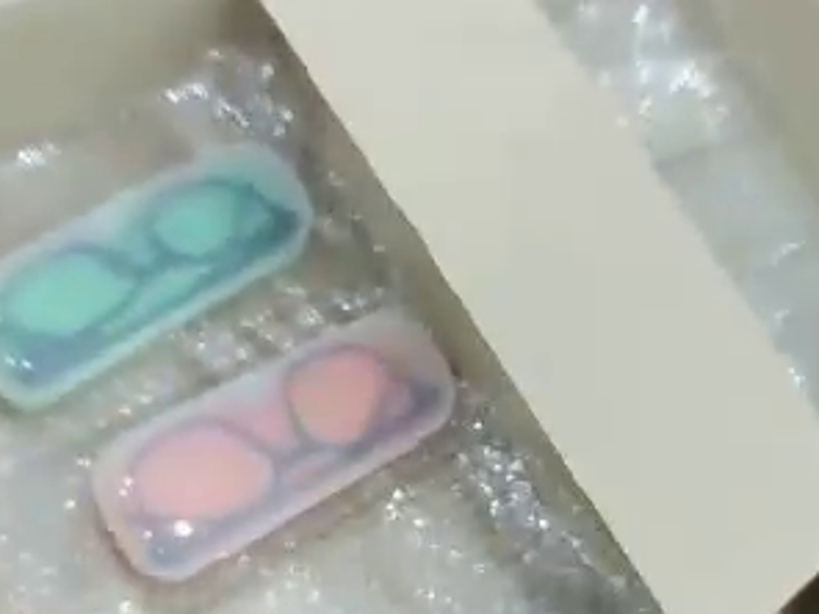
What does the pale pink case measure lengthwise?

Best guess, 16.5 cm.

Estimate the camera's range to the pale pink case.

Roughly 42.3 cm from the viewpoint.

